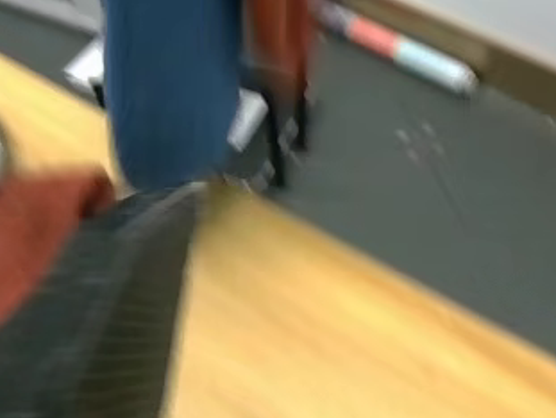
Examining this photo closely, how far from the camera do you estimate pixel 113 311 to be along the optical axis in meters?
0.073

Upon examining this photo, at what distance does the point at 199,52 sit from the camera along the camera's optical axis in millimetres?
230

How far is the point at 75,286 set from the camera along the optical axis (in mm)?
76

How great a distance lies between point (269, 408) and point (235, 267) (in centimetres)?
5.5

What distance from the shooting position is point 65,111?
0.323m

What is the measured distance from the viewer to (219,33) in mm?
235

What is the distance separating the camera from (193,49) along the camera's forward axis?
0.228 metres

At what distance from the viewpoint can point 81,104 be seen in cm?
32.6

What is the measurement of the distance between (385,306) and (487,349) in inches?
1.51

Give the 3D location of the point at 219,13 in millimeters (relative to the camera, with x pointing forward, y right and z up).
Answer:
(231, -20, 65)

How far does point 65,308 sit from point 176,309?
27 mm

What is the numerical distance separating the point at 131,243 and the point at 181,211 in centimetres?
1.7

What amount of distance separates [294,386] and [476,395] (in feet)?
0.198

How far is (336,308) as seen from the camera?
256 mm

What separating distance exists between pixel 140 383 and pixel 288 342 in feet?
0.566

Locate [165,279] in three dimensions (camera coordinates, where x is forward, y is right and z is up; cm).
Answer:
(9.2, -1.4, -0.9)

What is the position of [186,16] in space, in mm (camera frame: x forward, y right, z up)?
(219, -29, 60)

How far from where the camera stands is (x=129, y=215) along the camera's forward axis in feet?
0.295
